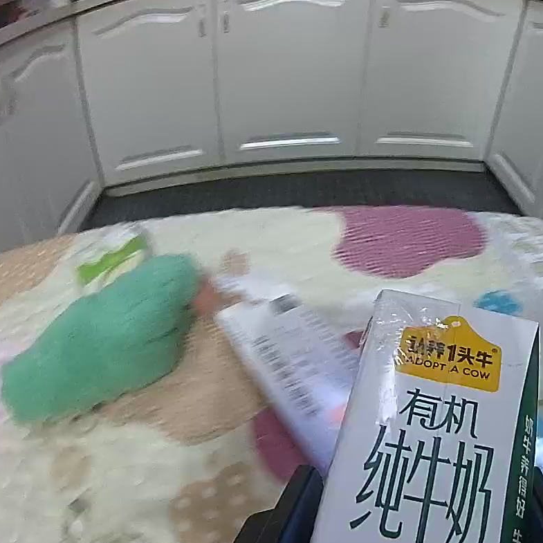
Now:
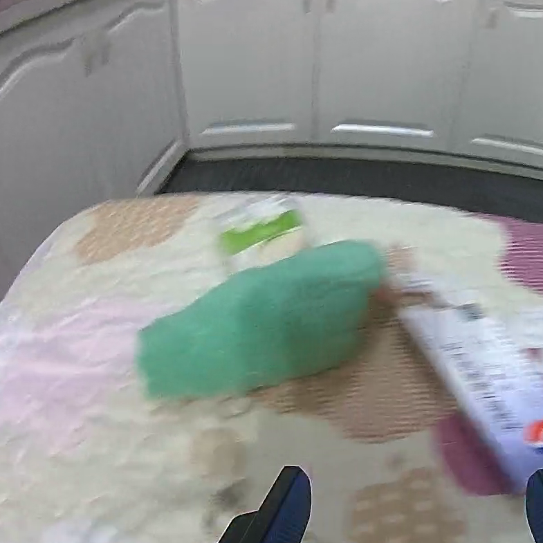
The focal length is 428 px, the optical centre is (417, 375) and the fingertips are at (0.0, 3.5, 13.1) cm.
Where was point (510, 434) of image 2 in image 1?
[312, 420]
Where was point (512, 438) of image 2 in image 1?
[313, 424]
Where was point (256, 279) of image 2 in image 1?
[83, 305]
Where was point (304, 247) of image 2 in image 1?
[134, 268]
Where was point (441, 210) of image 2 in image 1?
[285, 210]
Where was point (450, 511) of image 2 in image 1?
[262, 502]
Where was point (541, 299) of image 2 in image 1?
[377, 280]
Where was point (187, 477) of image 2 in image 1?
[49, 492]
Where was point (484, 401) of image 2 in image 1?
[289, 389]
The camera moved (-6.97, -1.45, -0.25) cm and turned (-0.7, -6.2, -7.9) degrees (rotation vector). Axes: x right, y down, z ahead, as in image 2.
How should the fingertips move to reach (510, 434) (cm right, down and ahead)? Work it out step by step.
Same point in image 1: (312, 420)
Lens distortion: small
With the camera's turn undone = (312, 420) rotated by (0.7, 6.2, 7.9) degrees = (355, 402)
Parallax in x = 355 − 510 = -155 px
Pixels from centre = 355 − 417 = -62 px
Depth = (focal length × move right − pixels from centre × move ahead) ÷ parallax = (428 × (-6.97) − (-62) × (-0.25)) ÷ (-155) = (-2983.16 − 15.5) ÷ (-155) = -2998.66 ÷ (-155) = 19.3 cm
Right of the camera ≈ 4.3 cm
Down from the camera ≈ 2.8 cm
From the fingertips = (right, down, depth) − fingertips = (4.3, 2.8, 19.3) − (0.0, 3.5, 13.1) = (4.3, -0.7, 6.2) cm
Is that point where the fingertips would close? no
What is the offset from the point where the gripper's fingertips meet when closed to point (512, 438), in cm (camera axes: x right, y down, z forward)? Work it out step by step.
Same point in image 1: (313, 424)
Lens distortion: small
With the camera's turn undone = (313, 424) rotated by (0.7, 6.2, 7.9) degrees = (356, 406)
Parallax in x = 356 − 512 = -156 px
Pixels from centre = 356 − 417 = -61 px
Depth = (focal length × move right − pixels from centre × move ahead) ÷ parallax = (428 × (-6.97) − (-61) × (-0.25)) ÷ (-156) = (-2983.16 − 15.25) ÷ (-156) = -2998.41 ÷ (-156) = 19.2 cm
Right of the camera ≈ 4.4 cm
Down from the camera ≈ 2.9 cm
From the fingertips = (right, down, depth) − fingertips = (4.4, 2.9, 19.2) − (0.0, 3.5, 13.1) = (4.4, -0.6, 6.1) cm
Is that point where the fingertips would close? no
